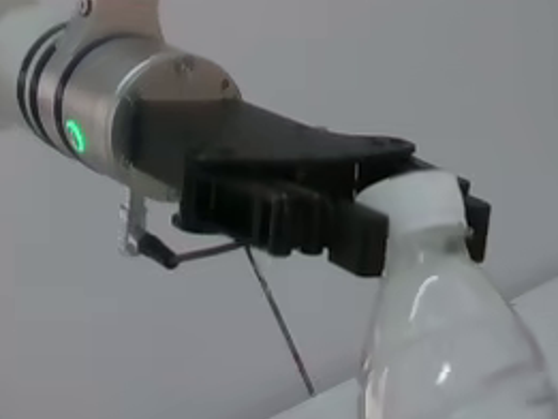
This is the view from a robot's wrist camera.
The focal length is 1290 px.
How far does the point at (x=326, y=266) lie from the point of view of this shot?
93.9 centimetres.
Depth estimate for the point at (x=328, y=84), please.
92.1 centimetres.
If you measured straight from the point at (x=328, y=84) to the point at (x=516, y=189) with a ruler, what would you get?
16.2 centimetres.
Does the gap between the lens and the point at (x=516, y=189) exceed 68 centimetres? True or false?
True.
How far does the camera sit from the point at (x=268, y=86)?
91.5 centimetres.
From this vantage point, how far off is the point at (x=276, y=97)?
91.6 centimetres.
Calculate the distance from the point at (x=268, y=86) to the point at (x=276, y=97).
1.0 centimetres.
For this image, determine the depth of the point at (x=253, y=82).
91.3 centimetres.
